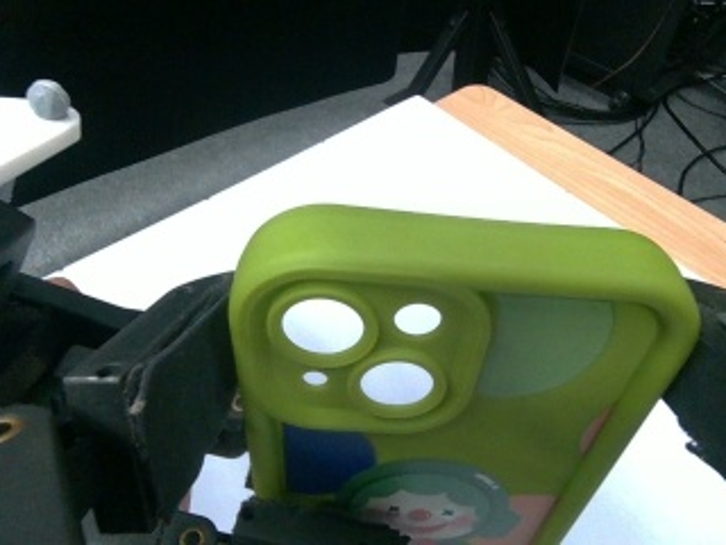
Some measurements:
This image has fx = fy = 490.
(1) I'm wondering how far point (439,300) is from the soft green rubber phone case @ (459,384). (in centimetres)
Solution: Roughly 1.9 centimetres
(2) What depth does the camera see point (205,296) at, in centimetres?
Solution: Roughly 7.7 centimetres
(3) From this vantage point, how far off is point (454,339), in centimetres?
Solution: Roughly 8.1 centimetres
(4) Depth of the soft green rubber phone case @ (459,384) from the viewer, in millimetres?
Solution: Roughly 87 millimetres
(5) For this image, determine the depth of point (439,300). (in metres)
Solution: Roughly 0.077 metres
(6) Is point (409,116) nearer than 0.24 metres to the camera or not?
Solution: No
